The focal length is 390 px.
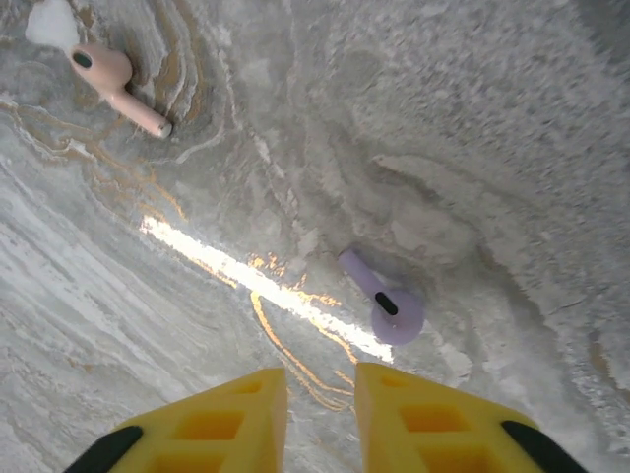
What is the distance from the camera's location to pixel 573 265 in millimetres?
107

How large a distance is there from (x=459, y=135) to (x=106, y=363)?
0.157 meters

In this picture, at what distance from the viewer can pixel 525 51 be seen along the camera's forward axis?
3.75 inches

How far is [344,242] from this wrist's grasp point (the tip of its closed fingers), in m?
0.043

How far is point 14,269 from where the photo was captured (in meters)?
0.153

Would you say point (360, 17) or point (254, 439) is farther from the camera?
point (360, 17)

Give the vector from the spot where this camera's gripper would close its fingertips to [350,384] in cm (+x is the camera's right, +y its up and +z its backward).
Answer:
(1.1, -1.6, -4.0)

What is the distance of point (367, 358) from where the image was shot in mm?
129

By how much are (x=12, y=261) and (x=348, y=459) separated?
0.502 feet

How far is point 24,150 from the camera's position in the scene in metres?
0.136

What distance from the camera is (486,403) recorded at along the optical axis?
69 millimetres

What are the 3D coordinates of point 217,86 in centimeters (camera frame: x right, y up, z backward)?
(-3.0, 4.5, -11.5)

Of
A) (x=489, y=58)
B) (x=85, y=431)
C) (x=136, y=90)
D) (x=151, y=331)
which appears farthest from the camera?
(x=85, y=431)

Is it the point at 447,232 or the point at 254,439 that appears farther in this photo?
the point at 447,232

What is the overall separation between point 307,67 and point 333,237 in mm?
50

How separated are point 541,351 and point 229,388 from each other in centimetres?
9.4

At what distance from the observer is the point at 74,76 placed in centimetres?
12.4

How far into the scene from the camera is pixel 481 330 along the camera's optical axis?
4.64 inches

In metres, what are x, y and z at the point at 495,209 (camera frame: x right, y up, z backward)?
(0.050, 0.008, -0.107)

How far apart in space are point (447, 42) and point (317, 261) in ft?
0.234

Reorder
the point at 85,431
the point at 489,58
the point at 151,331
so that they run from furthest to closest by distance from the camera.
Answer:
the point at 85,431, the point at 151,331, the point at 489,58

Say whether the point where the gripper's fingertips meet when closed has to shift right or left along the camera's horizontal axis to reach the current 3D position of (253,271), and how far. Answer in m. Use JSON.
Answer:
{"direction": "left", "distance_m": 0.022}

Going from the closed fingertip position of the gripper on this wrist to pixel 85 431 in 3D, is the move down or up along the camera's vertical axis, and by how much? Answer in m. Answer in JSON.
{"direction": "down", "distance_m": 0.052}

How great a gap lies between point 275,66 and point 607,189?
0.096 metres

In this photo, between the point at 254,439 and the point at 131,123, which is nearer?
the point at 254,439

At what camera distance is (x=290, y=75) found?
0.109 m

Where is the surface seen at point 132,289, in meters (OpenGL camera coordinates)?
(-0.069, -0.020, -0.143)
